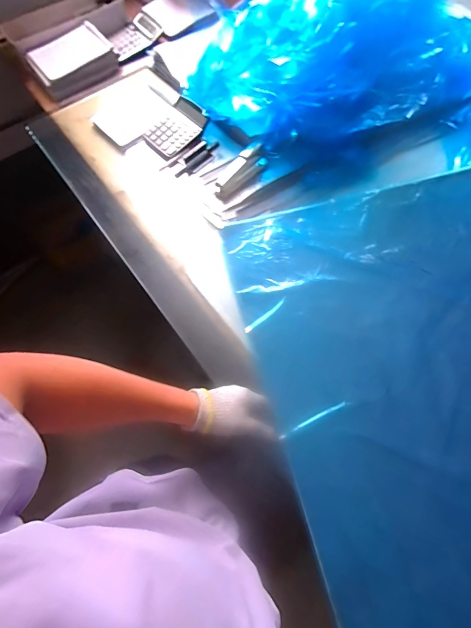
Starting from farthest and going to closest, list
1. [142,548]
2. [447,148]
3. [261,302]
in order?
[447,148], [261,302], [142,548]

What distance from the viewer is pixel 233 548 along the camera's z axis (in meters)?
0.351

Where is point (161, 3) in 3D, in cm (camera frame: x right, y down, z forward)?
(-24.5, -102.7, 112.9)

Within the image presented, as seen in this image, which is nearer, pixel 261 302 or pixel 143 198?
pixel 261 302

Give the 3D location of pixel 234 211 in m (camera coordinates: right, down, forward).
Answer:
(-0.002, -0.232, 0.774)

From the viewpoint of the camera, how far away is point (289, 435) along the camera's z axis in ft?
1.839

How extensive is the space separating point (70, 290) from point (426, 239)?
1.818 meters

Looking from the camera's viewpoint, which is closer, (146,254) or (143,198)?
(146,254)

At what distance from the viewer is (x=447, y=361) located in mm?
613

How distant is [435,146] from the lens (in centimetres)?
84.2

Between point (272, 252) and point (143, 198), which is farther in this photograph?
point (143, 198)

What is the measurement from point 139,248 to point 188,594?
620 mm

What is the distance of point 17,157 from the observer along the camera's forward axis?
1.357 m

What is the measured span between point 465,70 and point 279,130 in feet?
1.567

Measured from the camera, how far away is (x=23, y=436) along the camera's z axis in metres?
0.258

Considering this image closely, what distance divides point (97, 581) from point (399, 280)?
673 mm

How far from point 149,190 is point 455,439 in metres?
0.788

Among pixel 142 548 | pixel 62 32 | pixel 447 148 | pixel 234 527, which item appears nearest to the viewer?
pixel 142 548

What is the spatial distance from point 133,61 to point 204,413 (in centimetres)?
110.7

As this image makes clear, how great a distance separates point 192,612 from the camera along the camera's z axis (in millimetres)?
209

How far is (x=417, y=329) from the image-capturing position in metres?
0.636

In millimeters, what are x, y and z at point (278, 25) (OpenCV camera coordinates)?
(95, -645, 762)

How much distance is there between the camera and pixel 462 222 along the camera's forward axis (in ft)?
2.399
